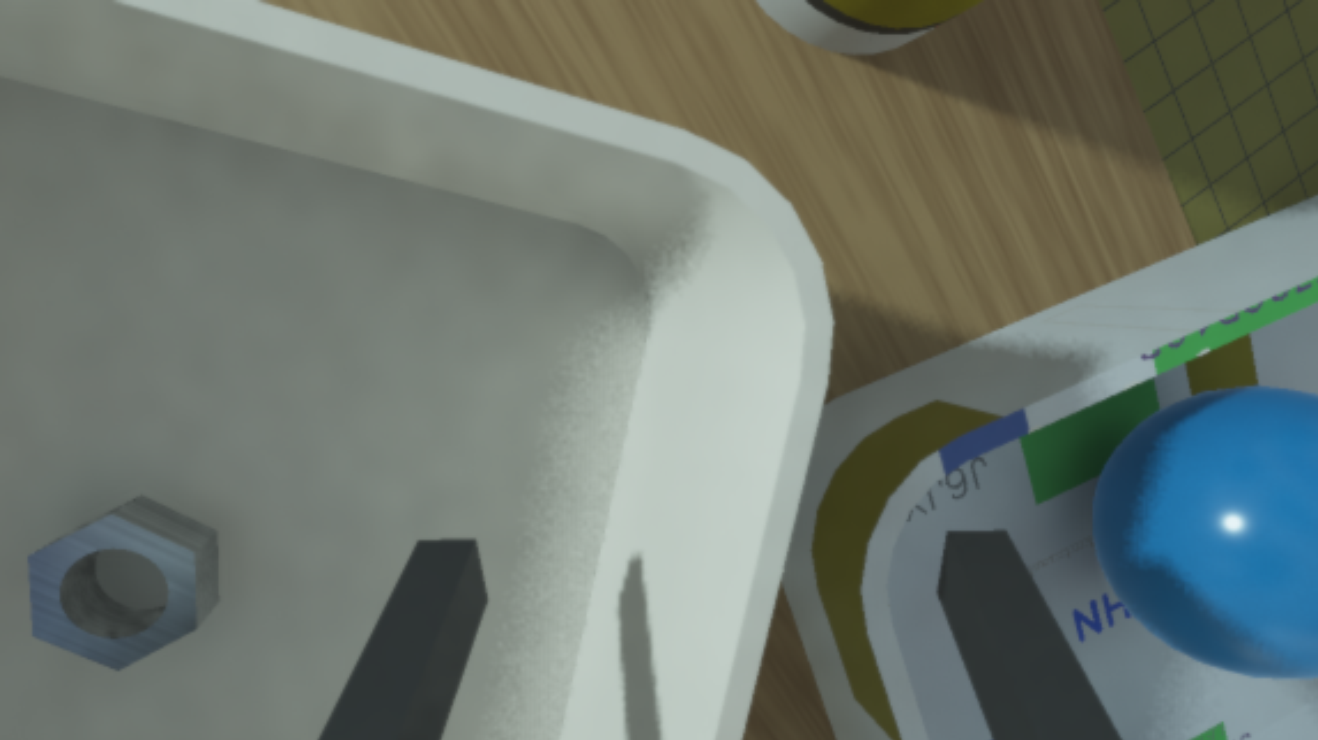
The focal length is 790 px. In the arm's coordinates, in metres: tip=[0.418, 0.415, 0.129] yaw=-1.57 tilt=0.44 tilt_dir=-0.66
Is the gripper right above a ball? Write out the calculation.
Ball: at (1266, 532)
Going straight down, the gripper lands at: (636, 472)
Gap right in the picture ≈ 0.115 m
Gap up in the picture ≈ -0.008 m
Picture right, in the arm's axes = (cos(yaw), sin(yaw)) = (cos(-1.57), sin(-1.57)) = (0.001, -1.000)
Picture up, in the arm's axes = (-sin(yaw), cos(yaw)) = (1.000, 0.001)
Move = gap right · picture right + gap up · picture up = 0.115 · (0.001, -1.000) + (-0.008) · (1.000, 0.001) = (-0.008, -0.115) m
Target = tip + move = (0.418, 0.415) + (-0.008, -0.115) = (0.410, 0.300) m
Distance to move = √((-0.008)² + (-0.115)²) = 0.115 m
Lined up (within 0.02 m)? 0.115 ≥ 0.02, so no
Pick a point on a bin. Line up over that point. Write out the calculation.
Bin: at (362, 412)
Going straight down, the gripper lands at: (636, 472)
Gap right in the picture ≈ -0.056 m
Gap up in the picture ≈ 0.018 m
Picture right, in the arm's axes = (cos(yaw), sin(yaw)) = (cos(-1.57), sin(-1.57)) = (0.001, -1.000)
Picture up, in the arm's axes = (-sin(yaw), cos(yaw)) = (1.000, 0.001)
Move = gap right · picture right + gap up · picture up = -0.056 · (0.001, -1.000) + 0.018 · (1.000, 0.001) = (0.018, 0.056) m
Target = tip + move = (0.418, 0.415) + (0.018, 0.056) = (0.436, 0.471) m
Distance to move = √(0.018² + 0.056²) = 0.059 m
Lined up already (within 0.02 m)? 0.059 ≥ 0.02, so no
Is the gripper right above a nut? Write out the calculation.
Nut: at (113, 623)
Going straight down, the gripper lands at: (636, 472)
Gap right in the picture ≈ -0.102 m
Gap up in the picture ≈ -0.017 m
Picture right, in the arm's axes = (cos(yaw), sin(yaw)) = (cos(-1.57), sin(-1.57)) = (0.001, -1.000)
Picture up, in the arm's axes = (-sin(yaw), cos(yaw)) = (1.000, 0.001)
Move = gap right · picture right + gap up · picture up = -0.102 · (0.001, -1.000) + (-0.017) · (1.000, 0.001) = (-0.017, 0.102) m
Target = tip + move = (0.418, 0.415) + (-0.017, 0.102) = (0.401, 0.517) m
Distance to move = √((-0.017)² + 0.102²) = 0.103 m
Lined up (within 0.02 m)? 0.103 ≥ 0.02, so no
